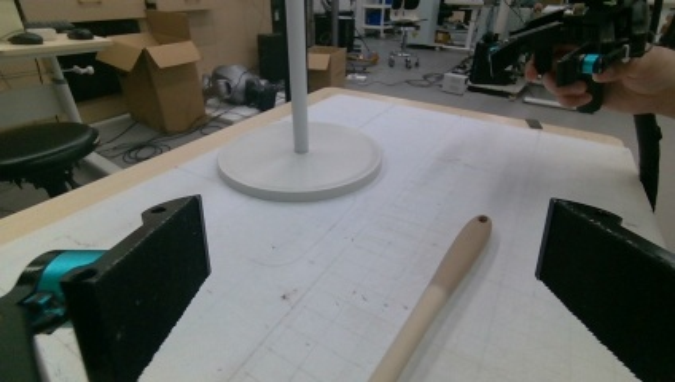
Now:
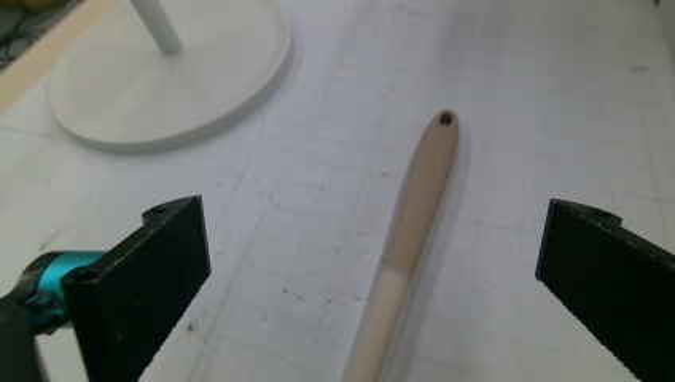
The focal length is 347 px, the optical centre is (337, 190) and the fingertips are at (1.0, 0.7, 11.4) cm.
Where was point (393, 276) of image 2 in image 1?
[436, 290]
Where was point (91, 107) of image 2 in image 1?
[243, 168]
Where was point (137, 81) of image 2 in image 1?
[275, 162]
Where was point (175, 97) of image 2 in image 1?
[299, 174]
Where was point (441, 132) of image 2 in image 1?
[478, 225]
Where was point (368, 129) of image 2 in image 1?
[426, 219]
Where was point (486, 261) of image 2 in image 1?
[504, 307]
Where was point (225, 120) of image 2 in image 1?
[329, 192]
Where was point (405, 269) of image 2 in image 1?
[445, 288]
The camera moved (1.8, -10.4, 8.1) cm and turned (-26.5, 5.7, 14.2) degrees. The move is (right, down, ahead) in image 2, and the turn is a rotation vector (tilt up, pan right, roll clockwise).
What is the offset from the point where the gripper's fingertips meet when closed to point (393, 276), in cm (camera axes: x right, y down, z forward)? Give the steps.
Match in image 1: (436, 290)
Lens distortion: small
Corrected for the turn = (436, 290) rotated by (26.5, -5.7, -14.2) degrees = (400, 105)
Parallax in y = 105 - 276 = -171 px
Pixels from centre = 105 - 190 = -85 px
Depth = (focal length * move down - pixels from centre * move ahead) / parallax = (347 * (-10.4) - (-85) * 8.1) / (-171) = (-3608.8 - (-688.5)) / (-171) = -2920.3 / (-171) = 17.1 cm
Right of the camera = (x - centre x) * depth / focal length = (393 - 337) * 17.1 / 347 = 2.8 cm
Down from the camera = (y - centre y) * depth / focal length = (276 - 190) * 17.1 / 347 = 4.2 cm
From the fingertips = (right, down, depth) - fingertips = (2.8, 4.2, 17.1) - (1.0, 0.7, 11.4) = (1.8, 3.5, 5.7) cm
Would the fingertips close on that exact spot? no
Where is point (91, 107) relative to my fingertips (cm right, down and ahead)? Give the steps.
Match in image 1: (243, 168)
Lens distortion: small
Corrected for the turn = (243, 168) rotated by (26.5, -5.7, -14.2) degrees = (163, 21)
Parallax in y = 21 - 107 = -86 px
Pixels from centre = 21 - 190 = -169 px
Depth = (focal length * move down - pixels from centre * move ahead) / parallax = (347 * (-10.4) - (-169) * 8.1) / (-86) = (-3608.8 - (-1368.9)) / (-86) = -2239.9 / (-86) = 26.0 cm
Right of the camera: about -18.7 cm
Down from the camera: about -6.3 cm
From the fingertips = (right, down, depth) - fingertips = (-18.7, -6.3, 26.0) - (1.0, 0.7, 11.4) = (-19.7, -7.0, 14.6) cm
Would the fingertips close on that exact spot? no
